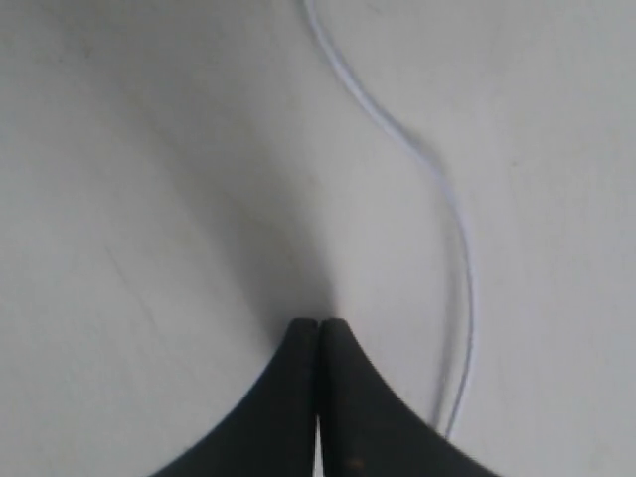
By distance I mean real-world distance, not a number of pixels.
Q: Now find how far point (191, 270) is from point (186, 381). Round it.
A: About 1 in.
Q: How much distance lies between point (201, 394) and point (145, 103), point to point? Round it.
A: About 3 in.
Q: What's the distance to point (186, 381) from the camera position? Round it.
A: About 5 in.
